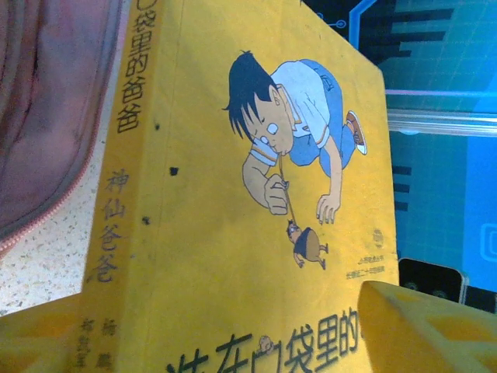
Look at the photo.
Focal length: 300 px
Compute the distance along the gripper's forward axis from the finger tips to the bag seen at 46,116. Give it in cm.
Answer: 7.4 cm
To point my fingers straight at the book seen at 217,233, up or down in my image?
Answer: up
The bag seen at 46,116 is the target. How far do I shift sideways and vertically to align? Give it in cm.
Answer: left 10.0 cm; up 3.7 cm
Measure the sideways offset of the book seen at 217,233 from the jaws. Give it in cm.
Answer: left 0.9 cm
